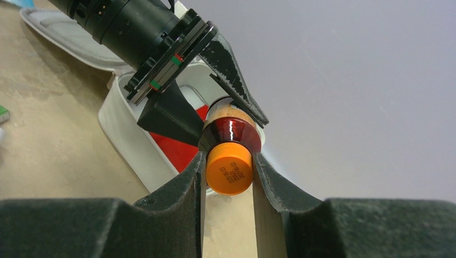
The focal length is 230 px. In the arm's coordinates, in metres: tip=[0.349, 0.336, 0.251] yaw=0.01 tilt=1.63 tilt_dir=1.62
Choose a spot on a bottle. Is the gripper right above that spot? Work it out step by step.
Bottle: pixel (230, 140)
Going straight down, the gripper lands at: (229, 156)
Error right in the picture ≈ -0.006 m
Error up in the picture ≈ 0.005 m
Picture right, in the arm's axes = (cos(yaw), sin(yaw)) = (cos(0.01), sin(0.01)) = (1.000, 0.010)
Picture up, in the arm's axes = (-sin(yaw), cos(yaw)) = (-0.010, 1.000)
Move = error right × picture right + error up × picture up = -0.006 × (1.000, 0.010) + 0.005 × (-0.010, 1.000) = (-0.006, 0.005) m
New position = tip + move = (0.349, 0.336) + (-0.006, 0.005) = (0.343, 0.341) m
Distance to move = √((-0.006)² + 0.005²) = 0.008 m
Lined up (within 0.02 m)? 0.008 < 0.02, so yes
